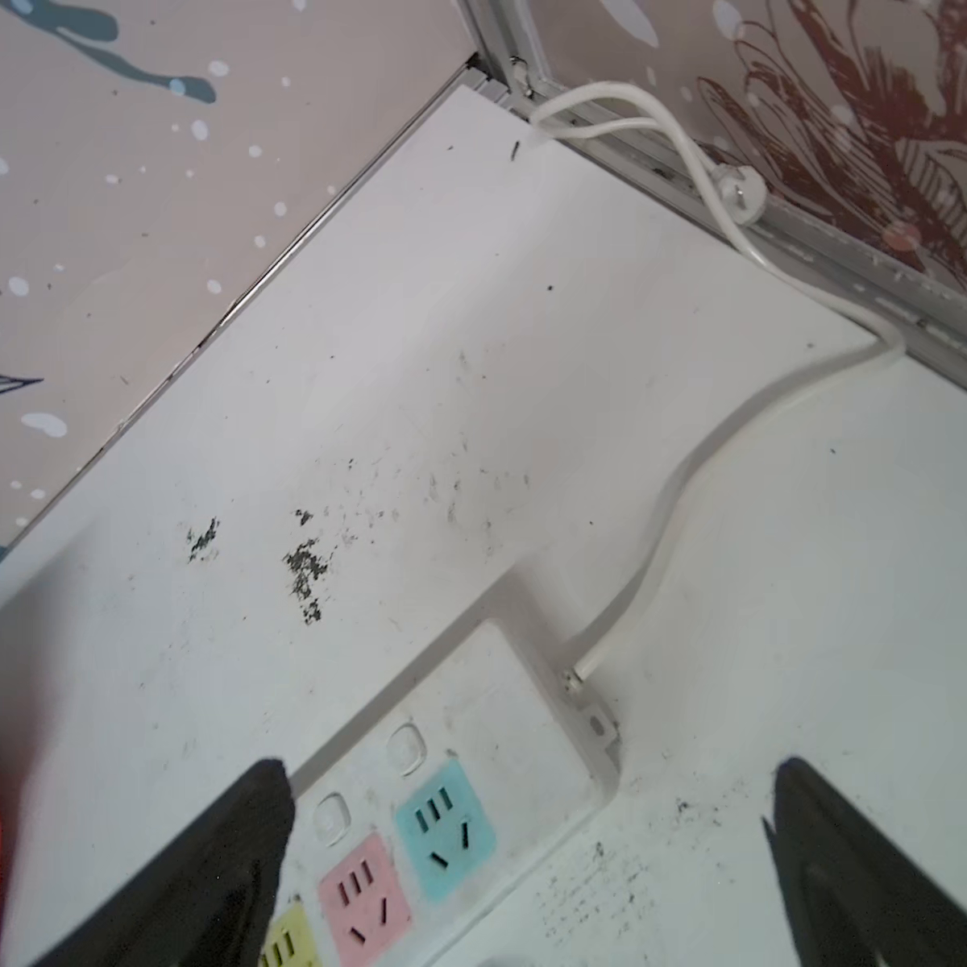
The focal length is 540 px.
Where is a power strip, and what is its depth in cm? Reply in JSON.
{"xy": [476, 770], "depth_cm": 21.6}
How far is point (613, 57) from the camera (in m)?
0.356
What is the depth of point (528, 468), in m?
0.280
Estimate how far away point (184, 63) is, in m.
0.350
